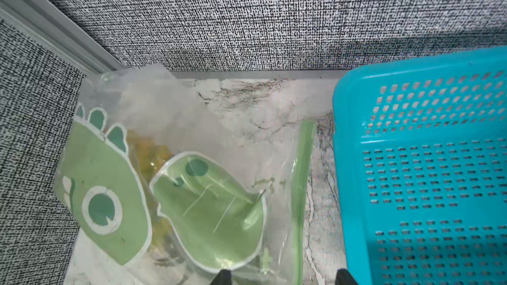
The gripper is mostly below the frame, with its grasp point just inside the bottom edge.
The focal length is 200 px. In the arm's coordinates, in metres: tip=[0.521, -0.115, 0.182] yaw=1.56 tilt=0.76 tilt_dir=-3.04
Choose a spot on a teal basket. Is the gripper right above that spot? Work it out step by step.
Teal basket: at (449, 135)
Where the gripper would land: (293, 246)
Gap right in the image ≈ 0.207 m
Gap up in the image ≈ 0.130 m
Image right, in the arm's axes = (cos(yaw), sin(yaw)) = (cos(1.56), sin(1.56)) = (0.011, 1.000)
Image up, in the arm's axes = (-sin(yaw), cos(yaw)) = (-1.000, 0.011)
Move = gap right · image right + gap up · image up = 0.207 · (0.011, 1.000) + 0.130 · (-1.000, 0.011) = (-0.128, 0.208) m
Goal = tip + move = (0.521, -0.115) + (-0.128, 0.208) = (0.393, 0.093) m
Length of the move = √((-0.128)² + 0.208²) = 0.244 m
Lined up (within 0.02 m)? 0.244 ≥ 0.02, so no
